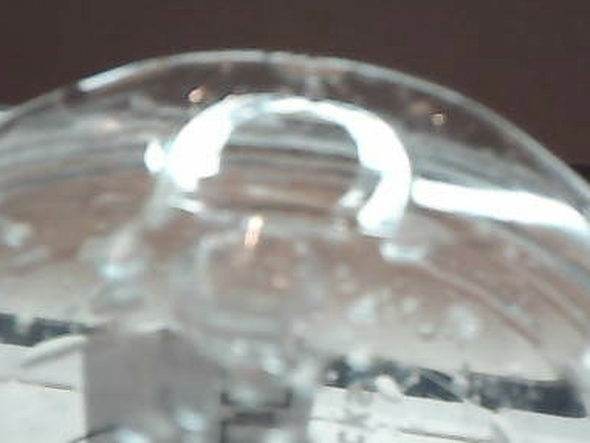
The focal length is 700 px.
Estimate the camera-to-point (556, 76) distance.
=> Its depth is about 29.2 centimeters.
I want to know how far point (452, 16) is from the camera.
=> Maybe 28.5 centimeters.
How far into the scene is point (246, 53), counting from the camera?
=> About 30.7 centimeters.
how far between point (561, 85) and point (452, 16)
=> Somewhere around 5.5 centimeters.
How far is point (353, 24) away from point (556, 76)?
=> 8.6 centimeters or so.
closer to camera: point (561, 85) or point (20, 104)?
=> Going with point (561, 85).
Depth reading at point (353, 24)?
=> Its depth is about 29.3 centimeters.
